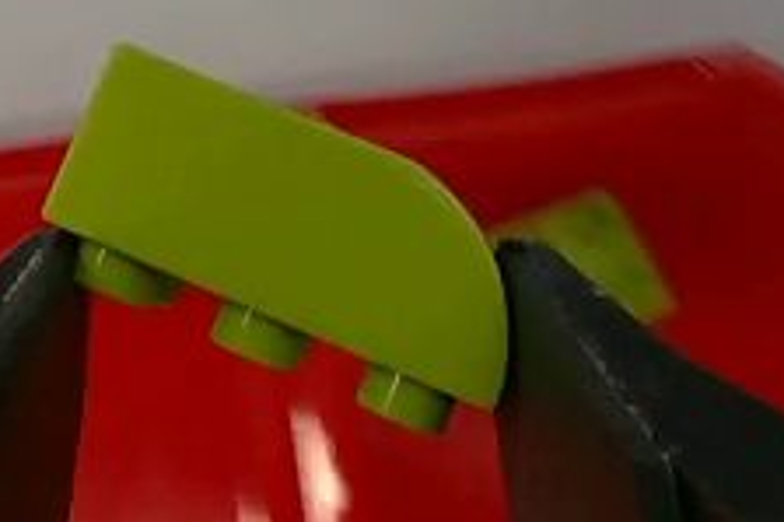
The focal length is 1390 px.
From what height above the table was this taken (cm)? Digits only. 32.8
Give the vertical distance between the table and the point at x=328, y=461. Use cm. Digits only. 7.6
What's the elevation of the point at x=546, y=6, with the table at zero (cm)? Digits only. 0.0
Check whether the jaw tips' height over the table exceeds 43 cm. no
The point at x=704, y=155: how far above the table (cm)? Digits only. 3.2
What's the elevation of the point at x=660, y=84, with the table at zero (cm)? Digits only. 4.2
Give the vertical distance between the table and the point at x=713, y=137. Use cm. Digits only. 3.6
